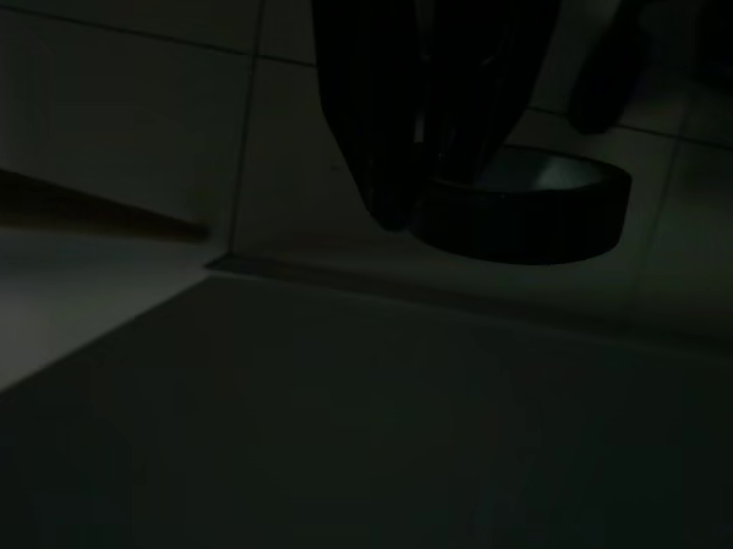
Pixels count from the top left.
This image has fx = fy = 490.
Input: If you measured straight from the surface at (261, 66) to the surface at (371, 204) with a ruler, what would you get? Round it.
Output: 26 inches
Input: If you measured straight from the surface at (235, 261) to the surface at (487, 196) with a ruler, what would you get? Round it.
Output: 26 inches
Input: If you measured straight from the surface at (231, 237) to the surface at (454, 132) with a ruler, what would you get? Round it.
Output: 26 inches
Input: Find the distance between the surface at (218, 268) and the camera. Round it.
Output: 27 inches
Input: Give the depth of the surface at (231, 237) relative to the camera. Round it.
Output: 28 inches
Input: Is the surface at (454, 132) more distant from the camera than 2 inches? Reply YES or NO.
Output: YES
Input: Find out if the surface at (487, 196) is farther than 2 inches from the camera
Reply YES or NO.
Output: YES
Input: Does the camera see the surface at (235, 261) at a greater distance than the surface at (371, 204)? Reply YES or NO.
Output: YES
